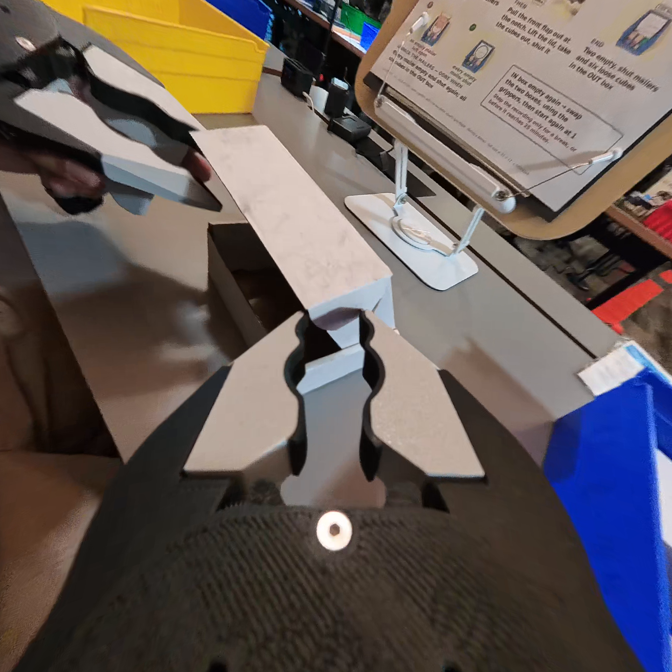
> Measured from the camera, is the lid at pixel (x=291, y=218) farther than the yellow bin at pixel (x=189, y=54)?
No.
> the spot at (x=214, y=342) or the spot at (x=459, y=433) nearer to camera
The spot at (x=459, y=433).
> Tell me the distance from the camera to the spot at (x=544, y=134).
278 millimeters.
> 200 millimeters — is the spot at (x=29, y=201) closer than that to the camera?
No.
